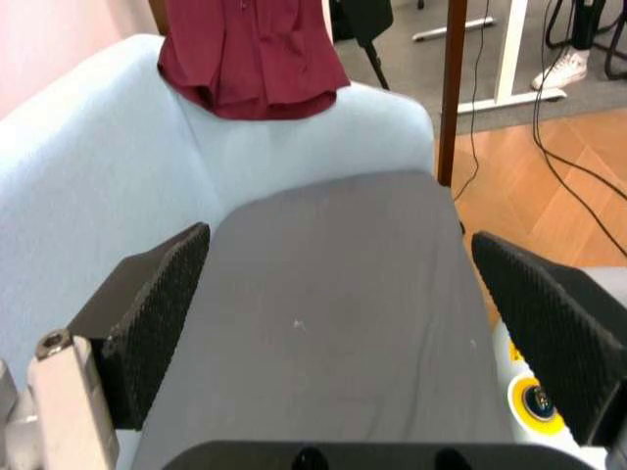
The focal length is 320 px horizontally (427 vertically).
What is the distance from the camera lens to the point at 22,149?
45.4 cm

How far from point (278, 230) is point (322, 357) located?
11.76 inches

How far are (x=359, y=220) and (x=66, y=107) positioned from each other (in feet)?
1.817

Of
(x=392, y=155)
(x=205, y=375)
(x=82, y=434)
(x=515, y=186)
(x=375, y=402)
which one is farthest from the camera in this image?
(x=515, y=186)

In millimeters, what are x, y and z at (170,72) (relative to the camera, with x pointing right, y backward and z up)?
(-318, -721, 276)

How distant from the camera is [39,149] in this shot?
0.470 m

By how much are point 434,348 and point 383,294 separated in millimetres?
110

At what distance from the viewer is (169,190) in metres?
0.714

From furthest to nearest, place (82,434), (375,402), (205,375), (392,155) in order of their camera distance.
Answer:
(392,155) → (205,375) → (375,402) → (82,434)

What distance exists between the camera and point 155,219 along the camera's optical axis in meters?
0.663

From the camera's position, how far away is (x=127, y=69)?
2.136 feet

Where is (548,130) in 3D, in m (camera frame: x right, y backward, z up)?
(1.084, -1.441, 0.355)

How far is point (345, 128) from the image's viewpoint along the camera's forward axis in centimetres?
74.2

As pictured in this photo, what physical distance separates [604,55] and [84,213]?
91.84 inches

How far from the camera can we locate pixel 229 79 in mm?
732

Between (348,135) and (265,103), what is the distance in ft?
0.663

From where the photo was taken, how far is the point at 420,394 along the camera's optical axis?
44.4cm

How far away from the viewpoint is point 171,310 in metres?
0.094

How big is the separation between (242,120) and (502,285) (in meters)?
0.728

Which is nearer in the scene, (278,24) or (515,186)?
(278,24)

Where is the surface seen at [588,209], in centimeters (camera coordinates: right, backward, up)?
(100.9, -114.6, 6.9)

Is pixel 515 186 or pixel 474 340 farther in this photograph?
pixel 515 186
